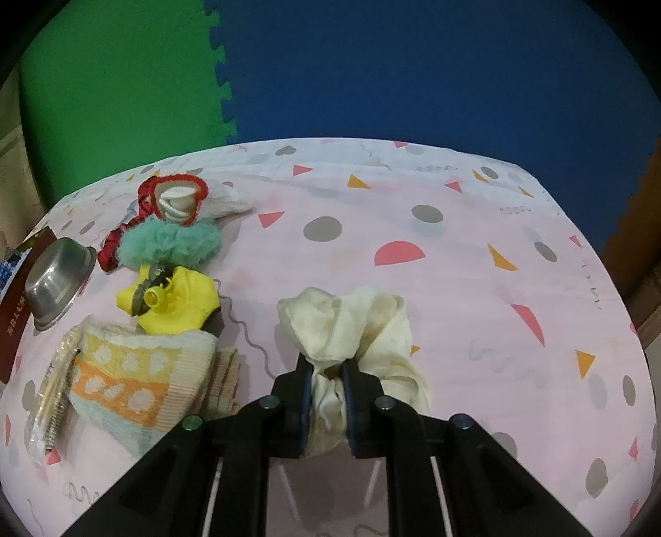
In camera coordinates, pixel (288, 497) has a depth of 8.7 centimeters.
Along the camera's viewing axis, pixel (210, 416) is 9.5 centimeters out.
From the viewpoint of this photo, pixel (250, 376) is 12.8 centimeters away.
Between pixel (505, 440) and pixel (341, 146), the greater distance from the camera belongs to pixel (341, 146).
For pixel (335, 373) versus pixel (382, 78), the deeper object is pixel (382, 78).
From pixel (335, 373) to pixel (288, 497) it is 6.7 centimeters.
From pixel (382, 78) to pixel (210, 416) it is 44.4 centimeters.
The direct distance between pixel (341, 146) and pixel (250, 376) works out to 33.6 centimeters.
